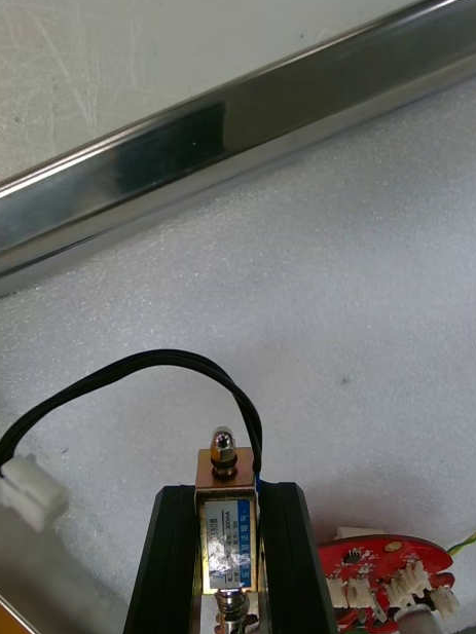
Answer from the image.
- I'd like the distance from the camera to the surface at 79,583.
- Approx. 14.1 cm.
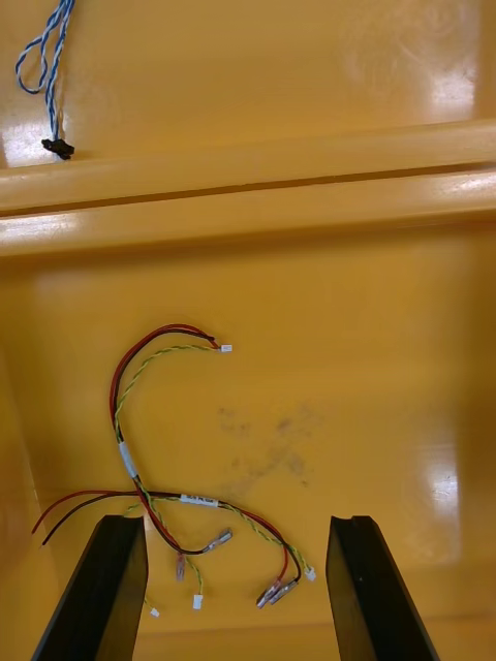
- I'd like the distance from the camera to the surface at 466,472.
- Approx. 25.1 cm.
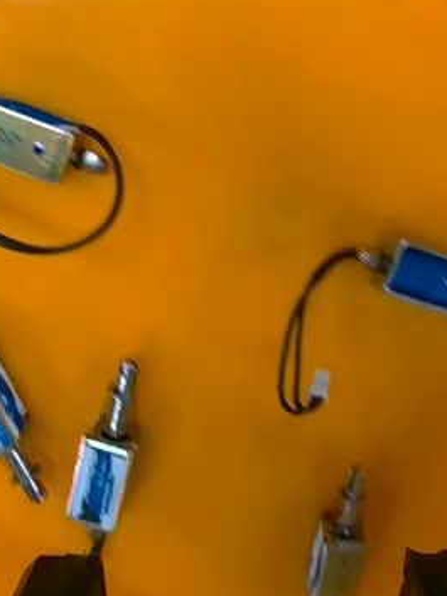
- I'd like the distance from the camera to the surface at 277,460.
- Approx. 21.3 cm.
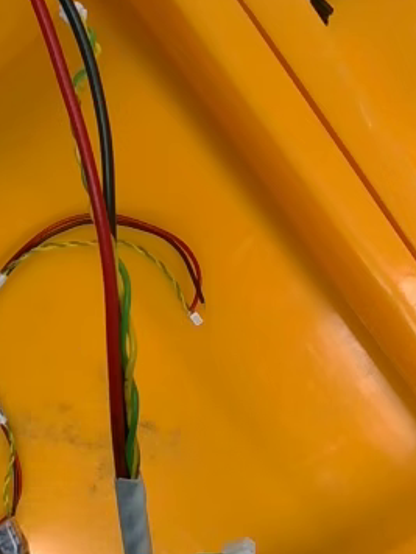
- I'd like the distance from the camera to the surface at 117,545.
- Approx. 30.3 cm.
